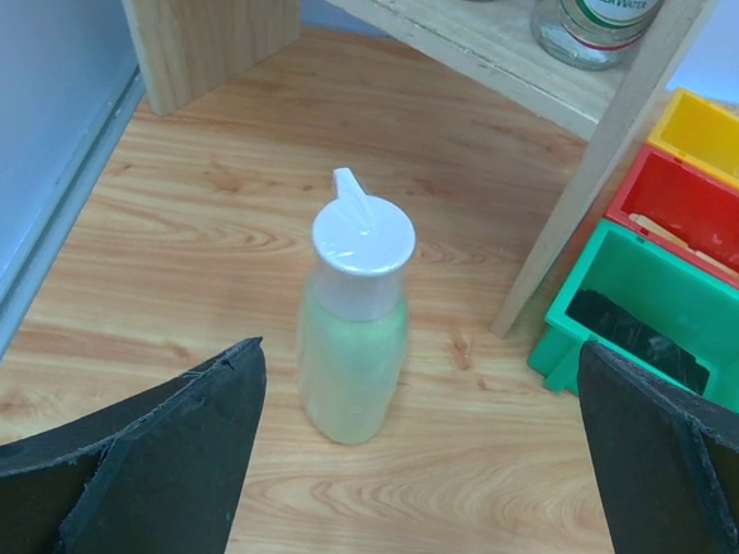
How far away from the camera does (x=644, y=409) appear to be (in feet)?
0.32

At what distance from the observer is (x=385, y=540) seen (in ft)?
1.13

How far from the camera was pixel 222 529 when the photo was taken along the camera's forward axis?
12.0 centimetres

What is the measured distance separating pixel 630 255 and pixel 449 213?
0.558 feet

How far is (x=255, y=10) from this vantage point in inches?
22.55

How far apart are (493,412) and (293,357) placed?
15.5 cm

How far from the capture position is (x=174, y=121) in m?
0.55

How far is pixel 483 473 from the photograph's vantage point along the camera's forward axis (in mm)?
374

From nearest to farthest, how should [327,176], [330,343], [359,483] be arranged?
[330,343], [359,483], [327,176]

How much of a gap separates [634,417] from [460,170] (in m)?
0.47

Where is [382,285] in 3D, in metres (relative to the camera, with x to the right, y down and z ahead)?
(0.006, 0.004, 0.254)

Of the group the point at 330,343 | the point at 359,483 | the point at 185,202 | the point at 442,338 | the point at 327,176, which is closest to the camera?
the point at 330,343

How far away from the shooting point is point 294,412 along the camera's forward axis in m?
0.39

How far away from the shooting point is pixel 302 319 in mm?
307

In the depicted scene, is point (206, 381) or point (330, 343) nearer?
point (206, 381)

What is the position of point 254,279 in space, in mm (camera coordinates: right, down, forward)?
(-91, 2, 452)

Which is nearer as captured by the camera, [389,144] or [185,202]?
[185,202]

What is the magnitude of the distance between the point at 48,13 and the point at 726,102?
0.78 m

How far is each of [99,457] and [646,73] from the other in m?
0.26

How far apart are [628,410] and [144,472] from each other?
0.294 feet

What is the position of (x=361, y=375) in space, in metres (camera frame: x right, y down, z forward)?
(-0.003, 0.055, 0.306)

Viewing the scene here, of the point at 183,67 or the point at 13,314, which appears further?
the point at 183,67

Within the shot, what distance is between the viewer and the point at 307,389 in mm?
349
